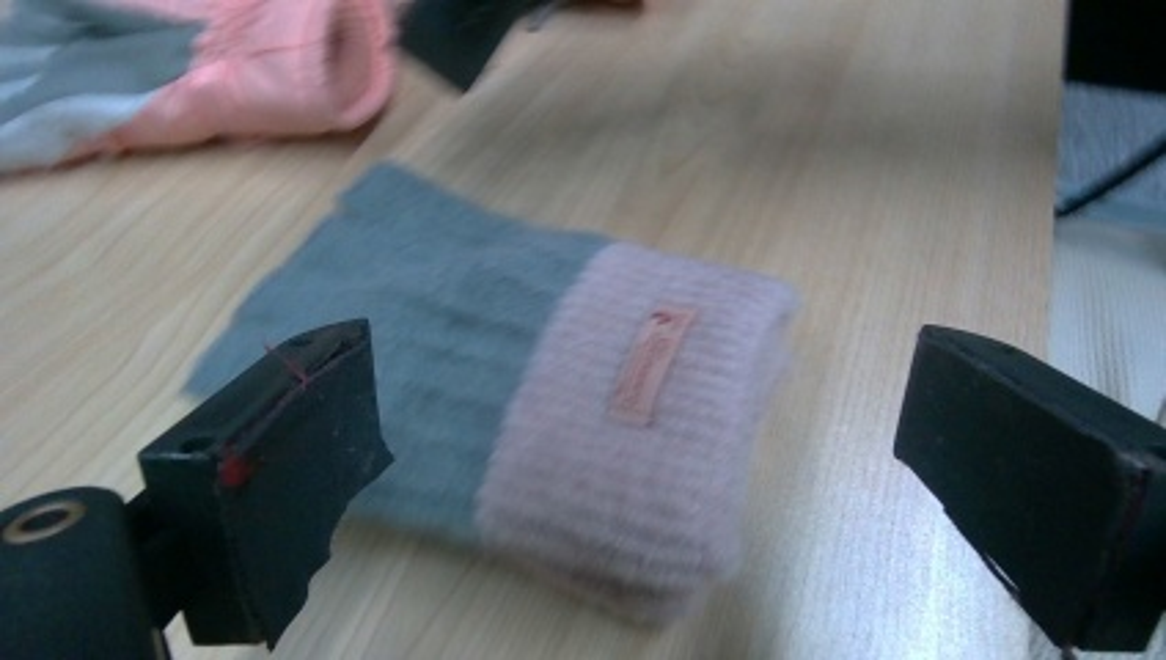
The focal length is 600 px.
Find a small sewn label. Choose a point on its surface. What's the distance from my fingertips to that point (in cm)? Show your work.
Where the fingertips would meet: at (633, 370), depth ≈ 11.4 cm
Small sewn label: at (666, 325), depth ≈ 13.6 cm
Ahead = object depth − fingertip depth = 13.6 − 11.4 = 2.2 cm
Right of the fingertips ≈ 0.9 cm
Down from the fingertips ≈ -0.9 cm
Straight-line distance = √(ahead² + right² + down²) = √(2.2² + 0.9² + (-0.9)²) = 2.5 cm
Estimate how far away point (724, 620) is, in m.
0.133
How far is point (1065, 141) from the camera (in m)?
0.217
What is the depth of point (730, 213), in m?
0.207
